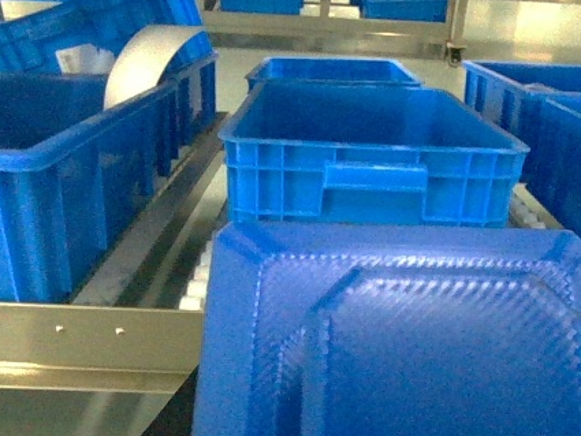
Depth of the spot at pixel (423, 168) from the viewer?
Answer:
55.2 centimeters
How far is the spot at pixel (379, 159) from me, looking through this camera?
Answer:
56.4 centimeters
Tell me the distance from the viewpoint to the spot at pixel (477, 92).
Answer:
119.9 centimeters
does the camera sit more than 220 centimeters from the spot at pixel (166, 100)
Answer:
no
